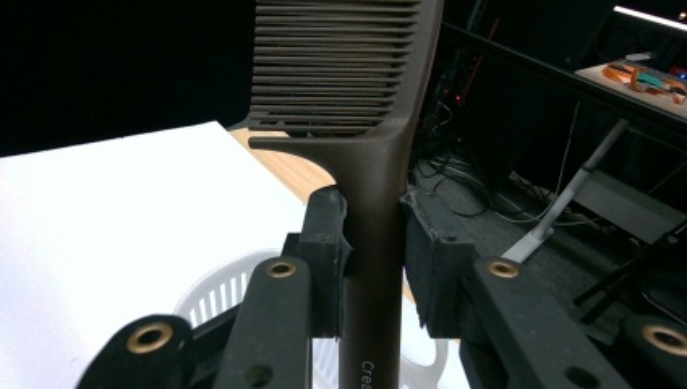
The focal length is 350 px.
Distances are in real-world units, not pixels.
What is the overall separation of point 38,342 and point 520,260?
142.6 centimetres

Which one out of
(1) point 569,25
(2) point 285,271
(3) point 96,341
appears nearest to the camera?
(2) point 285,271

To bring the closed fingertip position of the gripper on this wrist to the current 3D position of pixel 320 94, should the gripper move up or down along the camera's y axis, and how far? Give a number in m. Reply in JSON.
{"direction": "up", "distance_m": 0.031}

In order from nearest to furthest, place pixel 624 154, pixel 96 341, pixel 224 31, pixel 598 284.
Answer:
pixel 96 341 < pixel 224 31 < pixel 598 284 < pixel 624 154

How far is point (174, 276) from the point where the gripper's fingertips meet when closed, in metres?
0.238

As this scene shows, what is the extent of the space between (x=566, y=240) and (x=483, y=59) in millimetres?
900

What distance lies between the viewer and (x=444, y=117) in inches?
70.22

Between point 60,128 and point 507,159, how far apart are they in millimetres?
1423

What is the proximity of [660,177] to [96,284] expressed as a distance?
5.431ft

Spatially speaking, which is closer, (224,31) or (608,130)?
(224,31)

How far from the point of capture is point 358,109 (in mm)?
84

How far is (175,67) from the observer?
2.388ft

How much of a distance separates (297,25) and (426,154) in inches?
69.00

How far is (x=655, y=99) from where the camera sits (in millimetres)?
798

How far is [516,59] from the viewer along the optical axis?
83.2cm

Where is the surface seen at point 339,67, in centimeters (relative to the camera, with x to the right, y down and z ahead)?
(-0.1, -3.0, 8.4)

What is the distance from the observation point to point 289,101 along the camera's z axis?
0.285ft

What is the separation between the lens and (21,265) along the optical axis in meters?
0.268

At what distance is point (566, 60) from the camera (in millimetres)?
1161

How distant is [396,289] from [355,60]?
0.191ft

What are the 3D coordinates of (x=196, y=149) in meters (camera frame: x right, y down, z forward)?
(-0.178, -0.054, 0.430)

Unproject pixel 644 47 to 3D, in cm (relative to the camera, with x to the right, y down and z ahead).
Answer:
(103.4, -50.1, 120.1)

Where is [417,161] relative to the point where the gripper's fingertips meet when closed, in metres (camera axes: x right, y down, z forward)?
(0.358, -0.167, 1.627)

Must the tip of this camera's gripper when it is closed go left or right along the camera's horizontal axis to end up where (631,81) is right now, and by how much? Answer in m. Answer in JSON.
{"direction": "right", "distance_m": 0.685}

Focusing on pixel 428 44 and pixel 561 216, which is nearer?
pixel 428 44

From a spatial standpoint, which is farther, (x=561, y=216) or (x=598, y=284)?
(x=561, y=216)

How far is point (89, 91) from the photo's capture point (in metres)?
0.639
